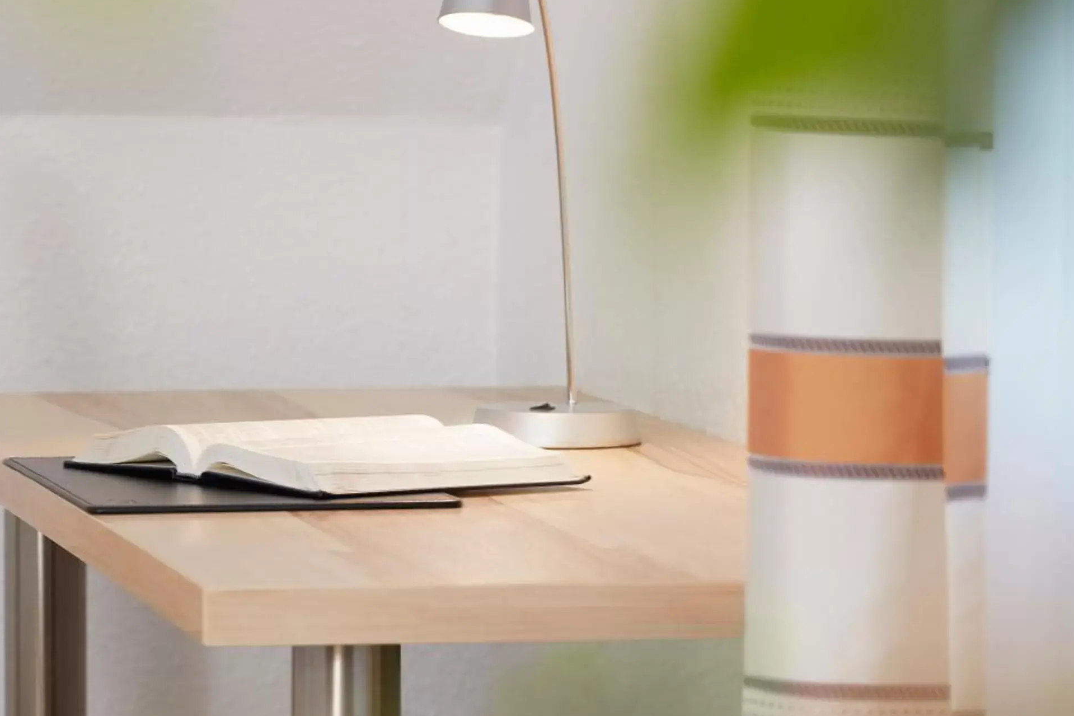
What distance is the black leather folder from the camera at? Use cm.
Its depth is about 232 cm.
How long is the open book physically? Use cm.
It's 39 cm long.
